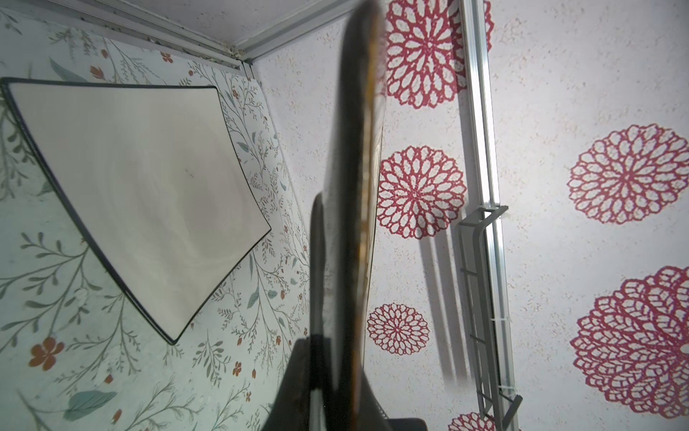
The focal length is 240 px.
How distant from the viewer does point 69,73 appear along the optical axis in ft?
0.704

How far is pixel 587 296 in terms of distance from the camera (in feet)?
1.710

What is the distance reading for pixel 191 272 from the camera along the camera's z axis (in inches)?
10.29

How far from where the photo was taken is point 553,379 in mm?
601

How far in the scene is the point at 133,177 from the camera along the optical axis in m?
0.223

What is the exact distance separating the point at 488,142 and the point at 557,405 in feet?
2.200

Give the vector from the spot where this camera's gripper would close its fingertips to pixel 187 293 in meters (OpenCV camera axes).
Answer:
(-0.140, 0.026, 0.157)

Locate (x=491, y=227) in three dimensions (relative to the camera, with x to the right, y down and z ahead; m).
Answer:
(0.355, 0.027, 0.509)

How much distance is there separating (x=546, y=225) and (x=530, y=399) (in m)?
0.461

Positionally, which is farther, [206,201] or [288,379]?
[206,201]

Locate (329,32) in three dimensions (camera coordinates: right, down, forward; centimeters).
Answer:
(1.2, -35.5, 50.3)

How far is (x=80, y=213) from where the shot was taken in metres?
0.181

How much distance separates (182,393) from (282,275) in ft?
0.790

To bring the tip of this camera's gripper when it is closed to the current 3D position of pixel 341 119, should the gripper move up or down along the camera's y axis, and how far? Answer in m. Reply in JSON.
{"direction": "up", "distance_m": 0.070}

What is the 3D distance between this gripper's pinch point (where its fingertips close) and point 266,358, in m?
0.355

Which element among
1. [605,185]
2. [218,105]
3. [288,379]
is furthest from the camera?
[605,185]

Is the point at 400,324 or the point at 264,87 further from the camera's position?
the point at 400,324

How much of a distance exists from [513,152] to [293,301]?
527 millimetres

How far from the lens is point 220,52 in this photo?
0.465 m

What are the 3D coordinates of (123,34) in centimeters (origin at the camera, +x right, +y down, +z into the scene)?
(-24.2, -20.4, 29.2)

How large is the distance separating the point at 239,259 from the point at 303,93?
0.392 meters

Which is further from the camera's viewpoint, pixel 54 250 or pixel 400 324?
pixel 400 324

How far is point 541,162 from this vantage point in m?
0.472

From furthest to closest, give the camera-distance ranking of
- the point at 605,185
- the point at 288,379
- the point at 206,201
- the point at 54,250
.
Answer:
the point at 605,185, the point at 206,201, the point at 54,250, the point at 288,379

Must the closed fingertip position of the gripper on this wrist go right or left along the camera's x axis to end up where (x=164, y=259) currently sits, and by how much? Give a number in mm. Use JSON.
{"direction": "left", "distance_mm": 154}

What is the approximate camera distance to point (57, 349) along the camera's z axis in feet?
0.586

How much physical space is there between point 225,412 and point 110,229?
0.252m
